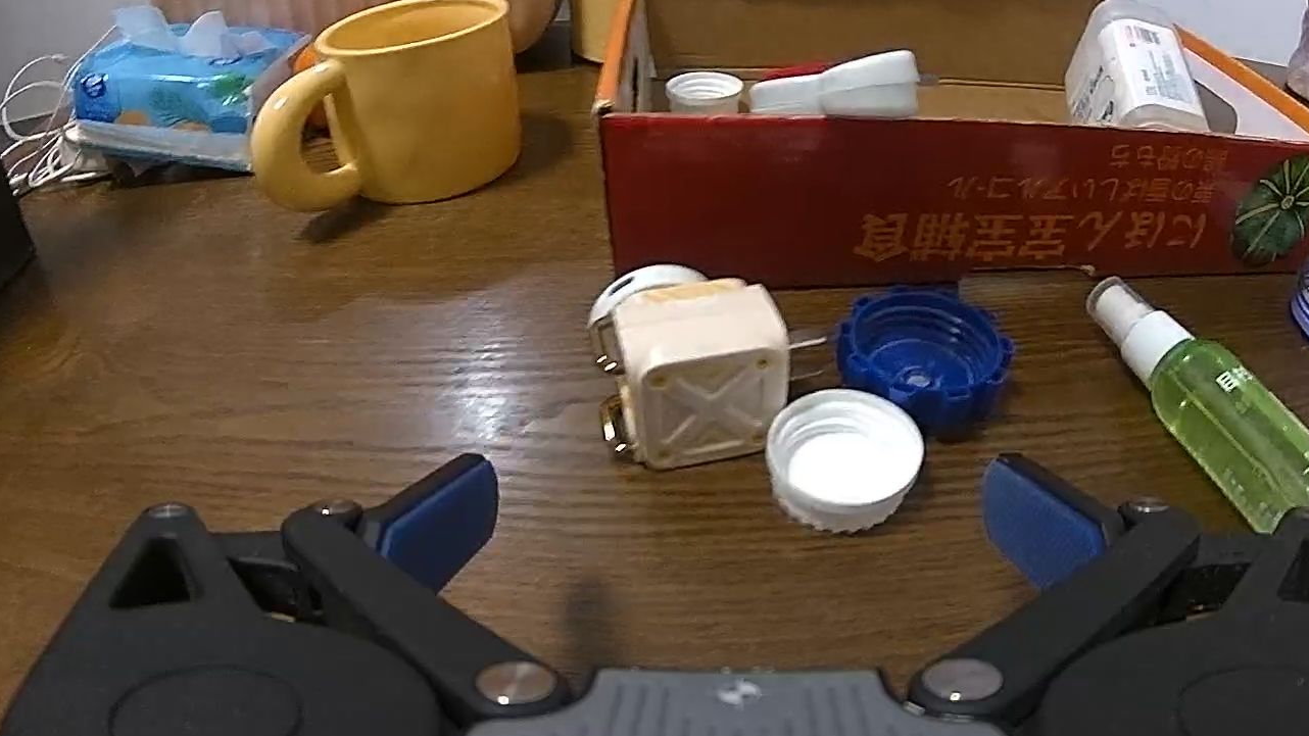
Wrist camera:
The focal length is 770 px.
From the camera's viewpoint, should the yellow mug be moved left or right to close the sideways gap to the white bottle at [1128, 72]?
Right.
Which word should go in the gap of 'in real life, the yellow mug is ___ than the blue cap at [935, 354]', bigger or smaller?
Bigger.
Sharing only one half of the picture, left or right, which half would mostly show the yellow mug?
Left.
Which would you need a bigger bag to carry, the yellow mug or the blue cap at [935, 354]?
The yellow mug.
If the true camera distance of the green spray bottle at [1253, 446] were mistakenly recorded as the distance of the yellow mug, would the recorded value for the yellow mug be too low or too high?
Too low.
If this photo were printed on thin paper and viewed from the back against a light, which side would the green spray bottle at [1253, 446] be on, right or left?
Left.
